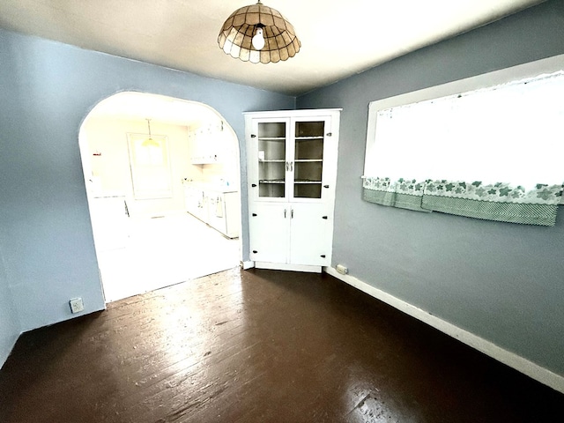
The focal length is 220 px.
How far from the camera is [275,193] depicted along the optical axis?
3.00m

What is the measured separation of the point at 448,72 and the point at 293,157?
5.13 feet

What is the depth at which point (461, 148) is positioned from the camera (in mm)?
1633

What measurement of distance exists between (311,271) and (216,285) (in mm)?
1223

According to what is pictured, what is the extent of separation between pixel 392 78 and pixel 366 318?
2228 mm

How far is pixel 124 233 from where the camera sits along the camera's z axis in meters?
3.74

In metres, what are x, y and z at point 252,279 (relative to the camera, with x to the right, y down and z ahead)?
(-0.37, 0.85, 2.75)

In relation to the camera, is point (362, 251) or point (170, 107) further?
point (170, 107)

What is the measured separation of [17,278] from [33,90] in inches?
58.0

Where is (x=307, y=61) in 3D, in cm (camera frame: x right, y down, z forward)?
(23, -140, 206)

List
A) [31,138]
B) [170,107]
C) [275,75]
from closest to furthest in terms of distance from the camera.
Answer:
[31,138]
[275,75]
[170,107]

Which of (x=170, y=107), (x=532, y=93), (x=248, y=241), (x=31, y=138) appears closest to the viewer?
(x=532, y=93)

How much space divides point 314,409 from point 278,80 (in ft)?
9.62

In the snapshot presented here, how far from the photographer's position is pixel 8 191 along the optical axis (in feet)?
5.46

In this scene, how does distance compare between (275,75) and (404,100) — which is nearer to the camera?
(404,100)

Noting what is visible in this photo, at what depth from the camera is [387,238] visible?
222cm

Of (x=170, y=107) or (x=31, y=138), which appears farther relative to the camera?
(x=170, y=107)

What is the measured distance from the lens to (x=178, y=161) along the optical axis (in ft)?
21.0

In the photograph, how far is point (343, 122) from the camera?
2.52 metres

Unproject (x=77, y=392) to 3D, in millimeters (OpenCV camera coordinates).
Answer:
(-1247, 1107, 1349)

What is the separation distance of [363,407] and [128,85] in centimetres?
305

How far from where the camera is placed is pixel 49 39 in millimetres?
1674

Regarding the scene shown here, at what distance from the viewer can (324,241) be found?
2.82m
